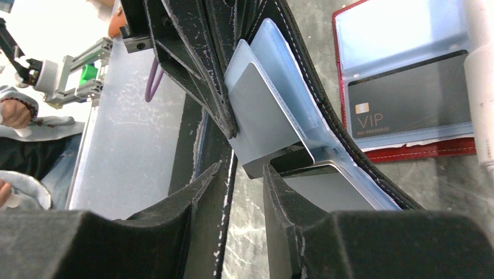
- What is the Euclidean distance from the gripper fingertips to the dark VIP card? Round it.
- 15 cm.
